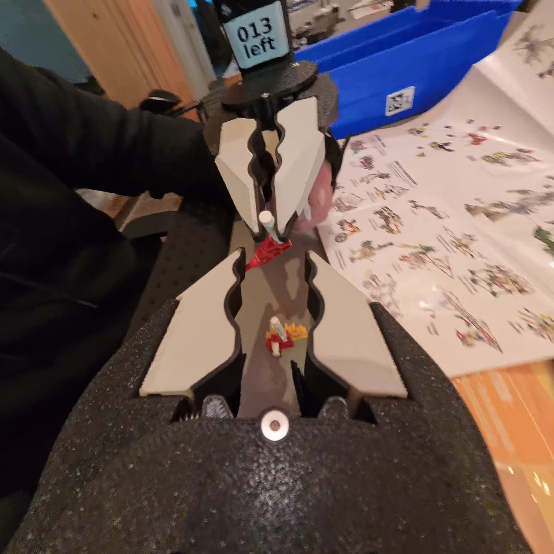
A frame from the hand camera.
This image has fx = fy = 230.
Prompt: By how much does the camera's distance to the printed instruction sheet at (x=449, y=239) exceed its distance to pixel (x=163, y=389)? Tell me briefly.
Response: 156 millimeters, approximately.

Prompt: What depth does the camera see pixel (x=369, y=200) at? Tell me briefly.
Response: 283 millimeters from the camera.

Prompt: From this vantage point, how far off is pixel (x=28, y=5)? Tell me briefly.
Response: Somewhere near 2415 millimeters.

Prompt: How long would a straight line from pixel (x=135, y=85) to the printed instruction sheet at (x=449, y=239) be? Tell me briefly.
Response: Around 843 millimeters, point to point.

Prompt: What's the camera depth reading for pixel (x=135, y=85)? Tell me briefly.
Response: Estimated at 633 millimeters.

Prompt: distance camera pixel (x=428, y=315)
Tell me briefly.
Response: Around 180 millimeters.

